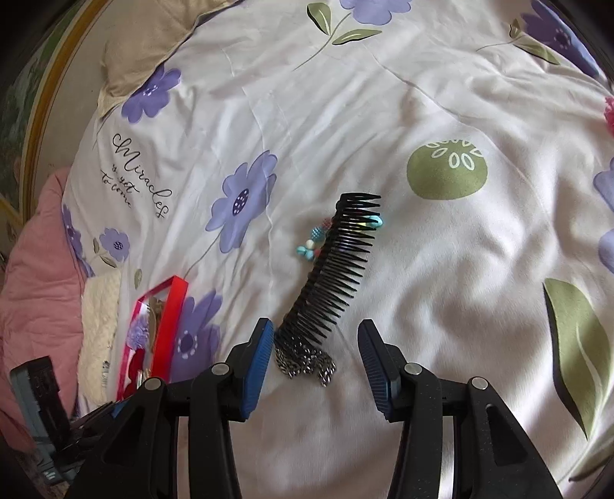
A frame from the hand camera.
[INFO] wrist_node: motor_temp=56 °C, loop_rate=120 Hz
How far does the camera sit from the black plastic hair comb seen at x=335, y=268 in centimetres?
about 17.6 cm
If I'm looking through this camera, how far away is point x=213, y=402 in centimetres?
about 6.0 cm
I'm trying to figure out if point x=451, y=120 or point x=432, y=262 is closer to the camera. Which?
point x=432, y=262
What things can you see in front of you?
I can see a black comb-like hair accessory, some colourful beads, a red-edged box, a floral bedsheet, pink fabric and my gripper's two fingers.
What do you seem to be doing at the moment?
Reaching to pick up a hair accessory
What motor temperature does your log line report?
The log line reports a motor temperature of 56 °C.
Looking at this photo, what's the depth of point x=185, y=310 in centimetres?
about 30.7 cm
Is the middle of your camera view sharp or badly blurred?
Fairly sharp
